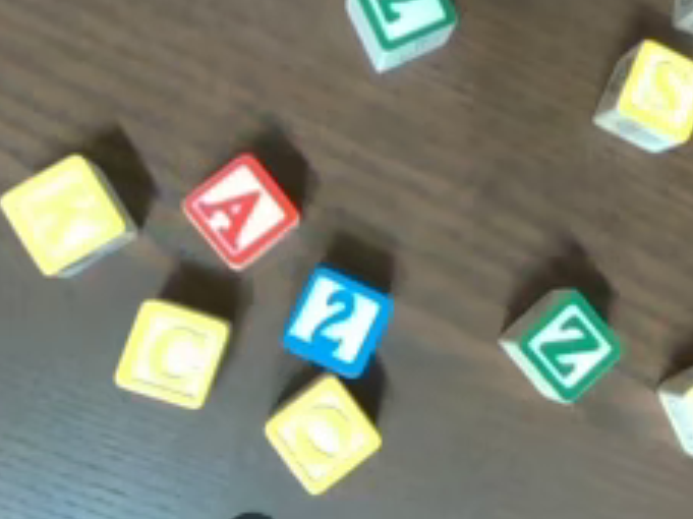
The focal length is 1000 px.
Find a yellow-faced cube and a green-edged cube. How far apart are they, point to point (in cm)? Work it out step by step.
Yellow-faced cube: pixel (322, 431), depth ≈ 33.6 cm
Green-edged cube: pixel (401, 10), depth ≈ 35.2 cm
Offset in the image plane ≈ 14.8 cm
Depth offset = 35.2 - 33.6 = 1.6 cm
Straight-line distance = √(offset in the image plane² + depth offset²) = √(14.8² + 1.6²) = 14.9 cm
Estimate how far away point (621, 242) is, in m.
0.39
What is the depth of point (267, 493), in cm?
36.0
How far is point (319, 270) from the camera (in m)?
0.34
